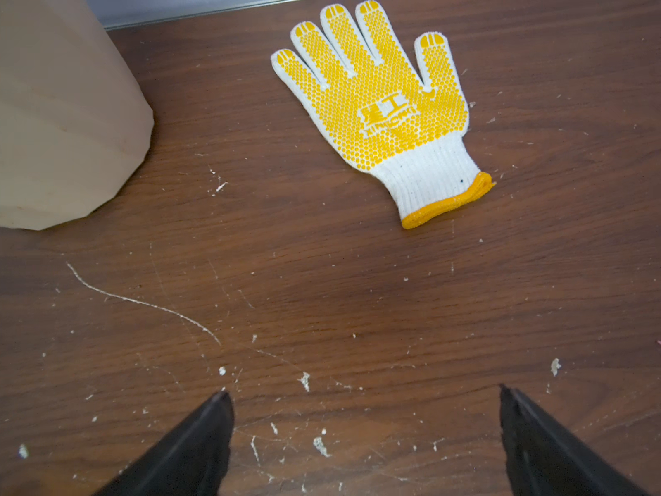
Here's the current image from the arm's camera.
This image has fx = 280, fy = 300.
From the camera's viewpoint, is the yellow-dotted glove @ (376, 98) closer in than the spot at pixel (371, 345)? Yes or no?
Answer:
no
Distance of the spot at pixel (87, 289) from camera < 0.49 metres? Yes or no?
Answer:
yes
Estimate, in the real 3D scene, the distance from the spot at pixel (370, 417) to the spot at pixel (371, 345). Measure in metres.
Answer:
0.041
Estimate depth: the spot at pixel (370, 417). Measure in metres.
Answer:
0.174
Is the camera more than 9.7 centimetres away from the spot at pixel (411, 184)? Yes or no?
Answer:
yes
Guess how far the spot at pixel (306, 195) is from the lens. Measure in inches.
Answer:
8.8
